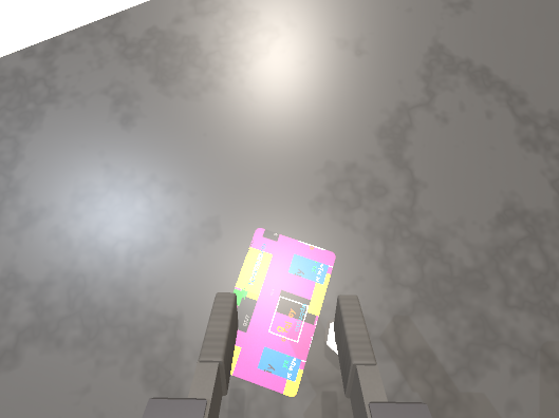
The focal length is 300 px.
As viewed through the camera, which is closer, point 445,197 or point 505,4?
point 445,197

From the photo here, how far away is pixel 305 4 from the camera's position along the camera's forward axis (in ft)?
0.770

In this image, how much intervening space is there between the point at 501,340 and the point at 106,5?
58.16 inches

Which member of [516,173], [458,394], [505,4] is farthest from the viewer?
[505,4]

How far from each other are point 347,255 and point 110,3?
1397mm

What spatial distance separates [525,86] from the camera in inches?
8.78

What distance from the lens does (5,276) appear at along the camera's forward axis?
0.191 m

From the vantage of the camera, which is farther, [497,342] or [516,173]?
[516,173]

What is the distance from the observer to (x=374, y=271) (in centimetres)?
19.5

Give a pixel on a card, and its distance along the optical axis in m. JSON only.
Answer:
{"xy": [278, 309], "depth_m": 0.189}

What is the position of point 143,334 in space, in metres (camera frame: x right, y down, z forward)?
(-0.081, 0.074, 0.186)

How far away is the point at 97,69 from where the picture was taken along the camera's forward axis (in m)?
0.220

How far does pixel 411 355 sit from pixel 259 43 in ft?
0.776

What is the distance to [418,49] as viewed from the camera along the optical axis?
22.8 centimetres

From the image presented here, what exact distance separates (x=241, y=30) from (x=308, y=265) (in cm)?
18.3

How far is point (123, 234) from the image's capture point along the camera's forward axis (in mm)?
197

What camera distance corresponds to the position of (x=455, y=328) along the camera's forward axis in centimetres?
18.9

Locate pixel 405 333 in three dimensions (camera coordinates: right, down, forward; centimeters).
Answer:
(7.6, 7.5, 18.8)
